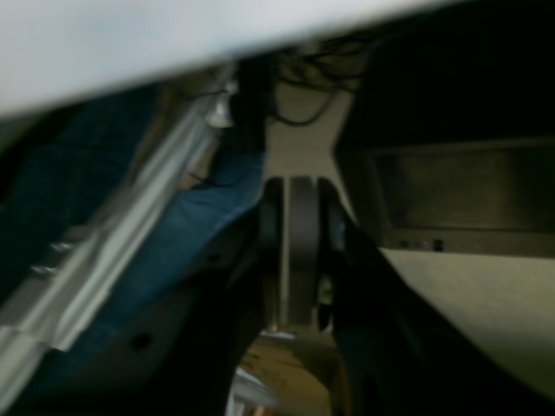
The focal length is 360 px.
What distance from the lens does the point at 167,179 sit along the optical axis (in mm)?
514

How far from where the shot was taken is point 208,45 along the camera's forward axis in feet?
0.30

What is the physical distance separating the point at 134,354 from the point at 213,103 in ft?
1.78

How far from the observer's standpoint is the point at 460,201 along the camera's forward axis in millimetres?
436

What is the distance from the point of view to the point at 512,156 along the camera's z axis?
0.37 meters

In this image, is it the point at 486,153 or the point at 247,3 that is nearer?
the point at 247,3

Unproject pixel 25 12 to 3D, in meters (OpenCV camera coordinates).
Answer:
(-0.073, -0.057, 0.110)

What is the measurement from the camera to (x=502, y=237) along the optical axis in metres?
0.45

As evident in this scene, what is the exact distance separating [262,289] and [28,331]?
1.384 ft

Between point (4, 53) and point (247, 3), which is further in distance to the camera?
point (4, 53)

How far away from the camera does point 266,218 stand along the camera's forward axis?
0.305 feet

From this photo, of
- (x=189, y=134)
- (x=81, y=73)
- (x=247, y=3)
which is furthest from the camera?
(x=189, y=134)

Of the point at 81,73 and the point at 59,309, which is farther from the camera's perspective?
the point at 59,309

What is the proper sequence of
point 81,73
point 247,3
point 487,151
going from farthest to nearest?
point 487,151, point 81,73, point 247,3

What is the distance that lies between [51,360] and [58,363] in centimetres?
1.3

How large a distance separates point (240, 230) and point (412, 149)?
37.1 centimetres

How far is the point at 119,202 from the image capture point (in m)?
0.47

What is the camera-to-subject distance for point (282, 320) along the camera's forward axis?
0.323ft

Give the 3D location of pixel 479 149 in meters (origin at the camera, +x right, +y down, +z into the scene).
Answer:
(0.218, -0.062, 0.377)

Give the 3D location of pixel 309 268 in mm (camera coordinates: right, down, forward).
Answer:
(8, 16, 90)

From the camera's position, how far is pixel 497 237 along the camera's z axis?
45.3cm

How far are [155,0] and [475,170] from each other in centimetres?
39.9

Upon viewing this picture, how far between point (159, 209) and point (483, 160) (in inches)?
16.27
